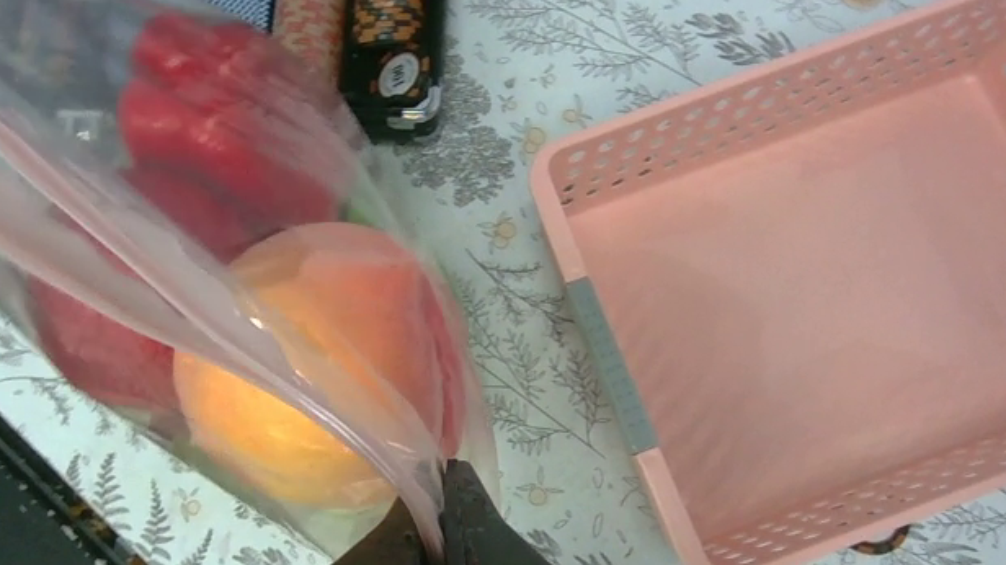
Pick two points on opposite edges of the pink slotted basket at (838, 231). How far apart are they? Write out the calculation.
True size ≈ 21.0 cm
Edge pixels: (817, 47), (980, 493)
Apparent size = √((980 − 817)² + (493 − 47)²) = 475 px
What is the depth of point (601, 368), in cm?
30.3
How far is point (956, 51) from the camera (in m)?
0.37
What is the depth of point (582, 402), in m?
0.39
